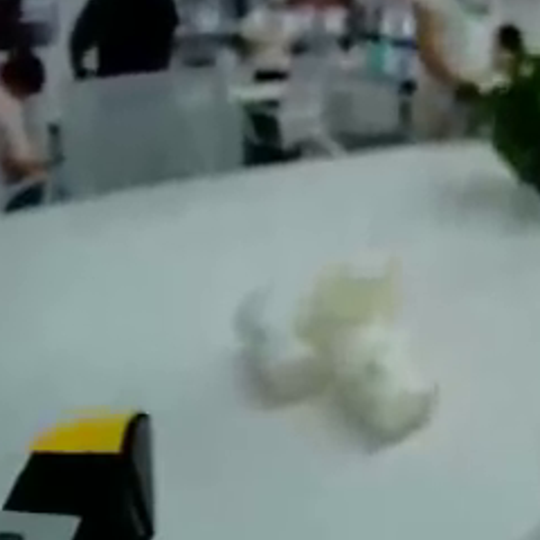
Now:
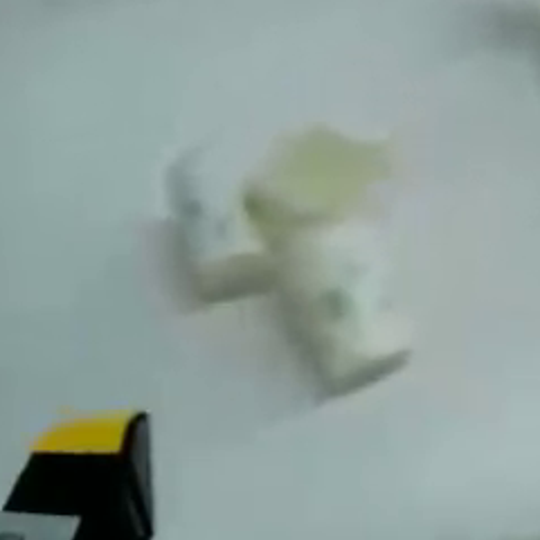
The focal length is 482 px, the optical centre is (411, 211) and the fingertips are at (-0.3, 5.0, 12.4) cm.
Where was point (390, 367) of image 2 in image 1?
[425, 417]
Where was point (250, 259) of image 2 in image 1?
[307, 361]
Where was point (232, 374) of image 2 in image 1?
[305, 443]
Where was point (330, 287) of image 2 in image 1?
[368, 361]
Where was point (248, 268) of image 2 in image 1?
[306, 369]
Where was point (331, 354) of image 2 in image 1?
[376, 409]
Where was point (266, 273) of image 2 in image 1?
[320, 374]
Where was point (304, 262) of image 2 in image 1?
[347, 350]
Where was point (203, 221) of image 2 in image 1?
[268, 341]
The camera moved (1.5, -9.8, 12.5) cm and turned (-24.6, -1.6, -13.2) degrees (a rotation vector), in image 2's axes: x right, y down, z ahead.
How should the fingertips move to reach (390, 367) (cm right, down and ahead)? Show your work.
In image 1: (425, 417)
Lens distortion: large, but it mostly cancels out here
Without the rotation = (425, 417) rotated by (24.6, 1.6, 13.2) degrees = (416, 200)
Disparity in y = 200 − 367 = -167 px
Pixels from centre = 200 − 211 = -11 px
Depth = (focal length × move down − pixels from centre × move ahead) ÷ disparity = (482 × (-9.8) − (-11) × 12.5) ÷ (-167) = (-4723.6 − (-137.5)) ÷ (-167) = -4586.1 ÷ (-167) = 27.5 cm
Right of the camera ≈ -1.2 cm
Down from the camera ≈ 9.2 cm
From the fingertips = (right, down, depth) − fingertips = (-1.2, 9.2, 27.5) − (-0.3, 5.0, 12.4) = (-0.9, 4.2, 15.1) cm
Between the fingers? no
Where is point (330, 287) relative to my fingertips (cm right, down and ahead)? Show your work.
In image 1: (368, 361)
Lens distortion: small
Without the rotation = (368, 361) rotated by (24.6, 1.6, 13.2) degrees = (374, 139)
Disparity in y = 139 − 287 = -148 px
Pixels from centre = 139 − 211 = -72 px
Depth = (focal length × move down − pixels from centre × move ahead) ÷ disparity = (482 × (-9.8) − (-72) × 12.5) ÷ (-148) = (-4723.6 − (-900)) ÷ (-148) = -3823.6 ÷ (-148) = 25.8 cm
Right of the camera = (x − centre x) × depth ÷ focal length = (330 − 411) × 25.8 ÷ 482 = -4.3 cm
Down from the camera = (y − centre y) × depth ÷ focal length = (287 − 211) × 25.8 ÷ 482 = 4.1 cm
From the fingertips = (right, down, depth) − fingertips = (-4.3, 4.1, 25.8) − (-0.3, 5.0, 12.4) = (-4.0, -0.9, 13.4) cm
Between the fingers? no
